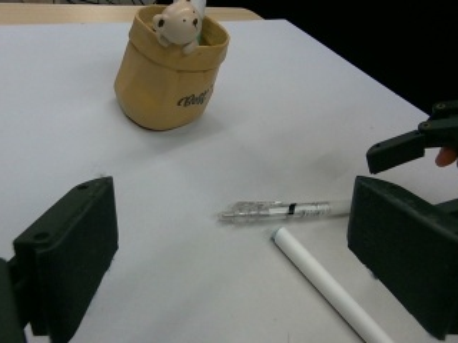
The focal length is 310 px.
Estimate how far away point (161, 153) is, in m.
0.249
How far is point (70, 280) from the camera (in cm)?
6.9
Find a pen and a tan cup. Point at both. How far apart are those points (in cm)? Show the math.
Pen: pixel (248, 210), depth ≈ 22.9 cm
Tan cup: pixel (165, 77), depth ≈ 22.8 cm
Gap in the image plane ≈ 11.5 cm
Depth gap = 22.9 - 22.8 = 0.1 cm
Total distance = √(gap in the image plane² + depth gap²) = √(11.5² + 0.1²) = 11.5 cm
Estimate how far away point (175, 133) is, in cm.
27.2
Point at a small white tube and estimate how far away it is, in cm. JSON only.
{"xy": [365, 326], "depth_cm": 18.5}
